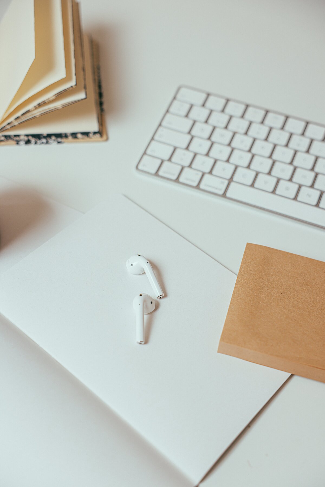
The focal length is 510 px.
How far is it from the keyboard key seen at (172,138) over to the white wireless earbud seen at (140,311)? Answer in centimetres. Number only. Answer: 18
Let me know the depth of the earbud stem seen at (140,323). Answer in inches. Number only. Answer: 14
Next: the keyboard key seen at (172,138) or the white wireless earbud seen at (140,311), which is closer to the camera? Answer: white wireless earbud
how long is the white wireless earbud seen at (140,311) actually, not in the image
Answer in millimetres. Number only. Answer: 36
